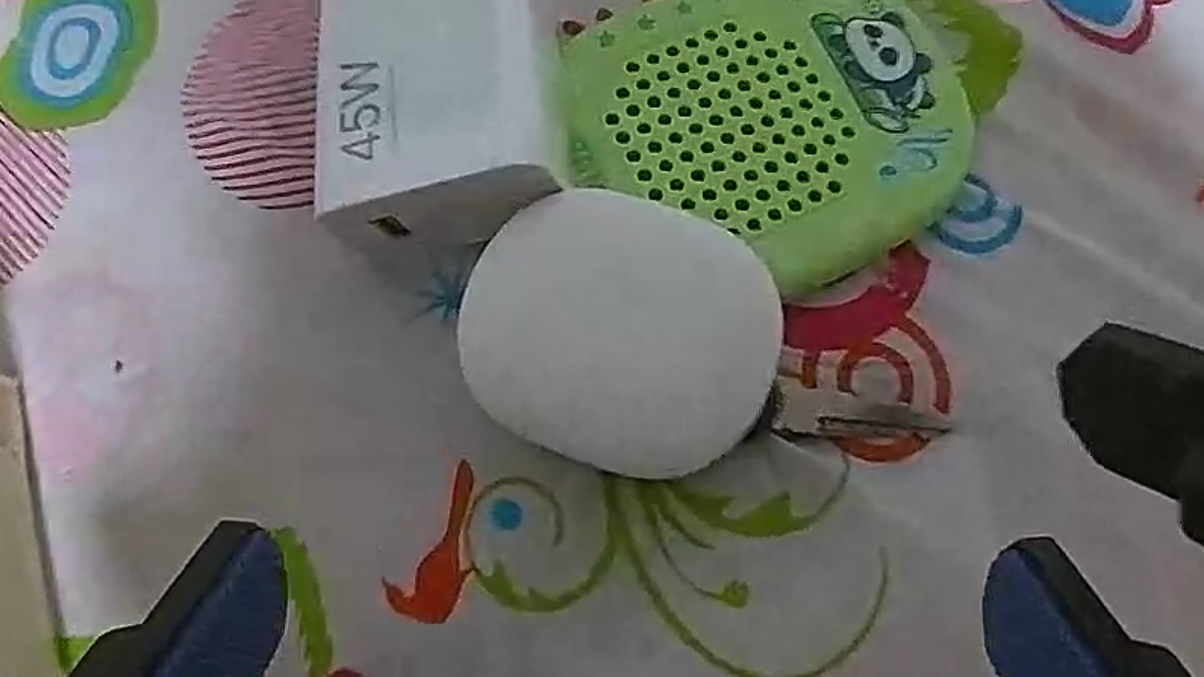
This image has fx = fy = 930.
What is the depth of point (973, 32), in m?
0.21
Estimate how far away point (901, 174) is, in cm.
18.6
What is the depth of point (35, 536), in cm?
16.1
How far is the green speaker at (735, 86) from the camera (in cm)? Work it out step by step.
True span ≈ 8.4 cm
Endpoints: (609, 18), (954, 204)
Apparent span = √((954 - 609)² + (204 - 18)²) = 392 px
Distance from the camera = focal length × true span / apparent span = 930 × 8.4 / 392 = 19.9 cm
